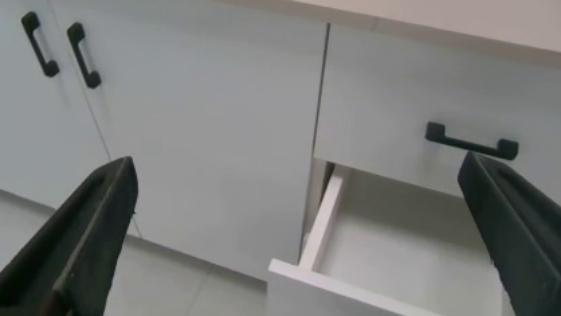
1. How far away from the viewer does the surface at (79, 151) sit in centimetres?
about 80.0 centimetres
2. Guess how far the surface at (183, 97) is from the lens. Report lengths in centimetres.
about 62.3 centimetres
3. What distance is there between the surface at (456, 6) and the surface at (141, 287) in centimetres?
about 86.3 centimetres
